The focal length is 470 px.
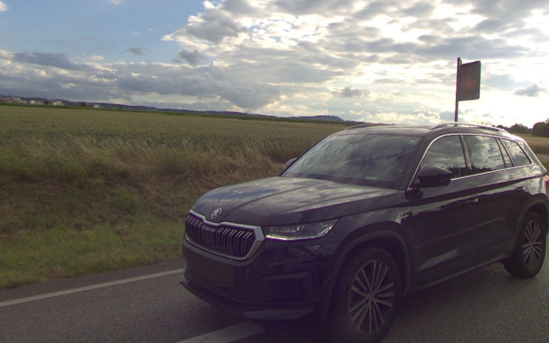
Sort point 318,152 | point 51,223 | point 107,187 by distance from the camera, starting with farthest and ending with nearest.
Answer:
point 107,187 > point 51,223 > point 318,152

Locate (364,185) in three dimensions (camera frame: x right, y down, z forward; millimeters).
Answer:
(711, 101, 3716)

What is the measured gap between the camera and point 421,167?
4.10m

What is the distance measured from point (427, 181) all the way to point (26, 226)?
692 cm

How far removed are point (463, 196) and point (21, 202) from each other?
7620mm

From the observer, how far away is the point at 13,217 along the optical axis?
323 inches

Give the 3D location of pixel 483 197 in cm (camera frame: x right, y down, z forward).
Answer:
(198, 23, 442)

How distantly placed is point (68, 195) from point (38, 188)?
0.54m

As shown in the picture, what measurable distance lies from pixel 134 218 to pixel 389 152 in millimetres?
5478

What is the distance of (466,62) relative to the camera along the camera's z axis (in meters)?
12.8

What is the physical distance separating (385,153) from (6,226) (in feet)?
20.6

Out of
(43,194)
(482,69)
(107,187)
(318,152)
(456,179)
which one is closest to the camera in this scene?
(456,179)

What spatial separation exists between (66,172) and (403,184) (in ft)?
25.5

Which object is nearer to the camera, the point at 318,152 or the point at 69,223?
the point at 318,152

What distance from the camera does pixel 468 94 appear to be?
12.8m

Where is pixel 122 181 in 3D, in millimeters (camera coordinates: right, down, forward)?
(-3205, 184, 10148)

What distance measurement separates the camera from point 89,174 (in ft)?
32.5

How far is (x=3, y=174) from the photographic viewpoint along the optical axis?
355 inches

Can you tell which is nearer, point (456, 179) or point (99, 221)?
point (456, 179)

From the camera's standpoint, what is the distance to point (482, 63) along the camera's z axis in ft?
40.0

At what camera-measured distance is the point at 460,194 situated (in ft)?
13.6

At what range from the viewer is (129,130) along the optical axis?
17.9m

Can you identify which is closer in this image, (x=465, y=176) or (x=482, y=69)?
(x=465, y=176)
